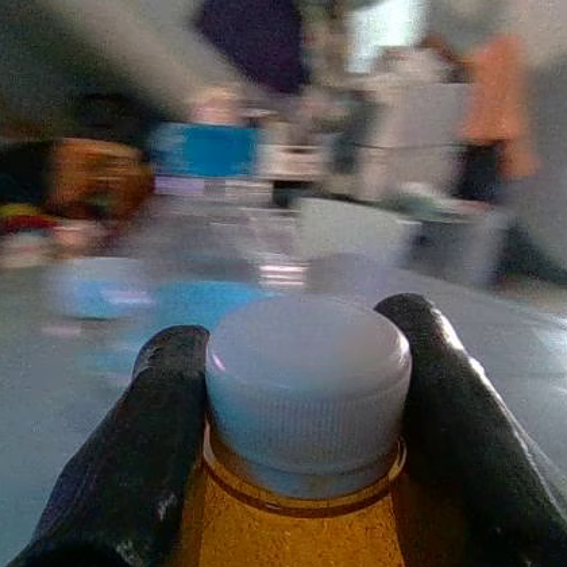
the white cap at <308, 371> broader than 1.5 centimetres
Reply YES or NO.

YES

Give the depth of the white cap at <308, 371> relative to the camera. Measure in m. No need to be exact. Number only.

0.07

